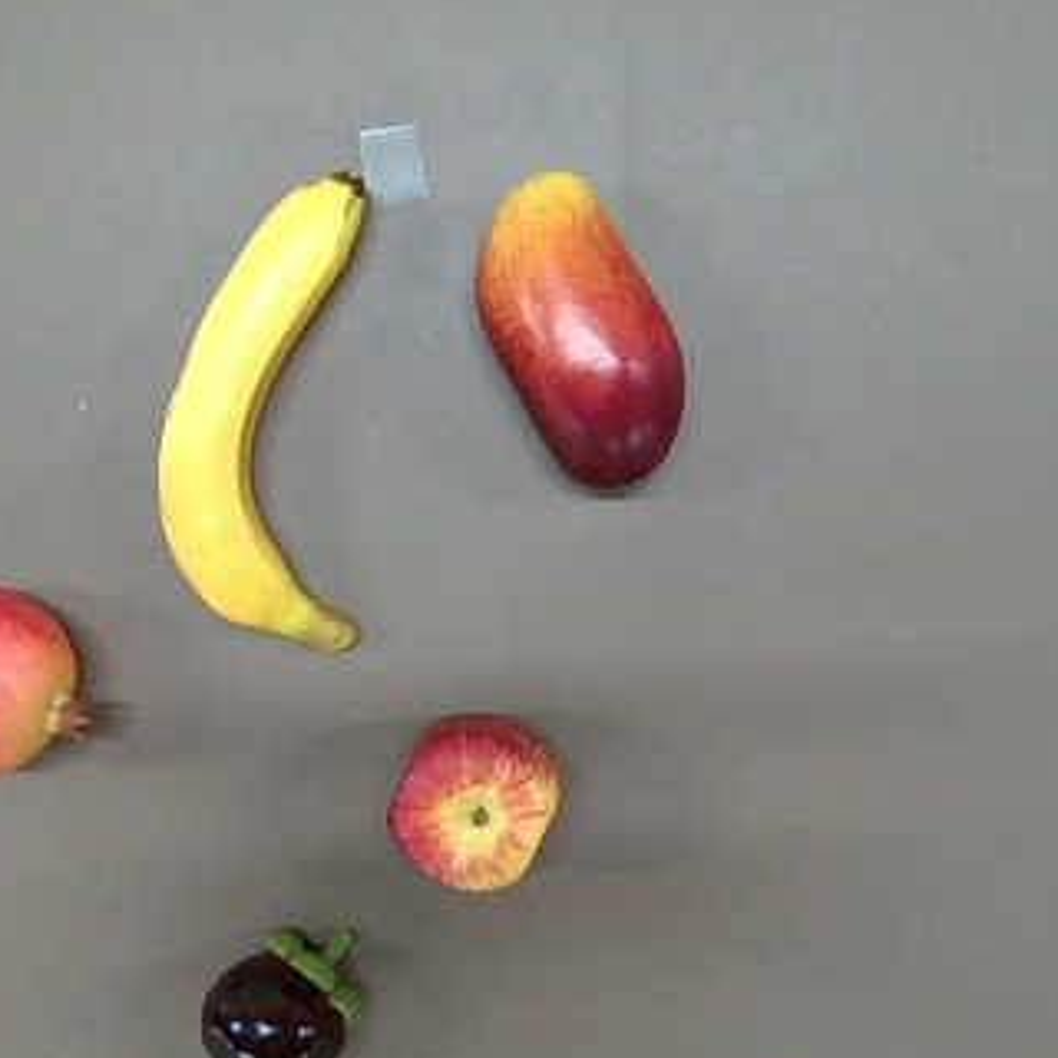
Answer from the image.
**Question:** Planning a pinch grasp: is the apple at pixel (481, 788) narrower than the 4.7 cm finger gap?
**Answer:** No.

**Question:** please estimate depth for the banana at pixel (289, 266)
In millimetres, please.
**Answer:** 492

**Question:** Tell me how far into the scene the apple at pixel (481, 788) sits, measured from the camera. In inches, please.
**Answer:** 19.6

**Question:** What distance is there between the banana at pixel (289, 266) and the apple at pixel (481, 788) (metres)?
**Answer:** 0.214

